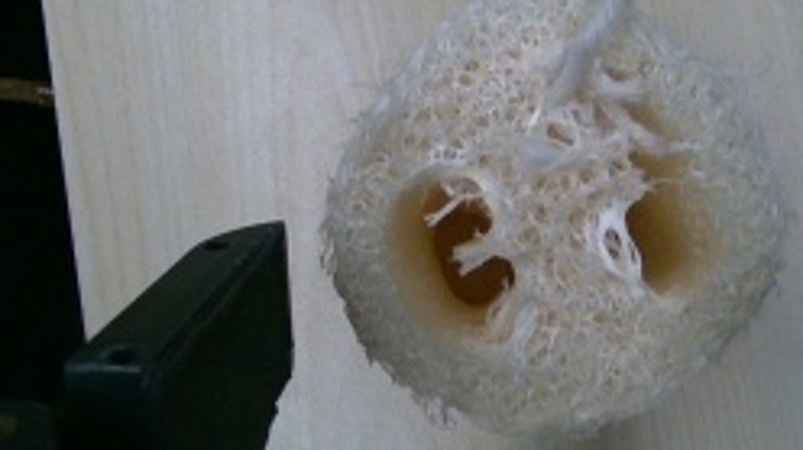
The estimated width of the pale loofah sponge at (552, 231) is 2.3 inches.
